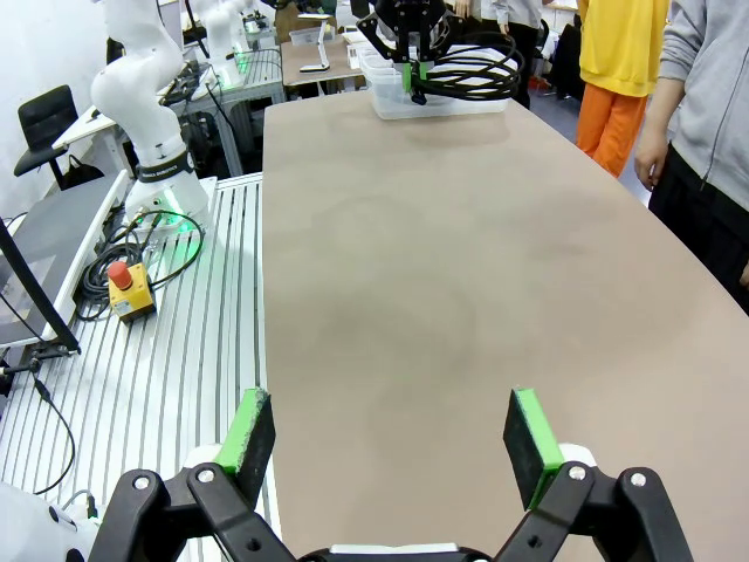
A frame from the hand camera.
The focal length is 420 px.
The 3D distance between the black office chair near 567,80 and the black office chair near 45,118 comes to 436 cm.
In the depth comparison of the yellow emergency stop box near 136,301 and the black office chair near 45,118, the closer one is the yellow emergency stop box.
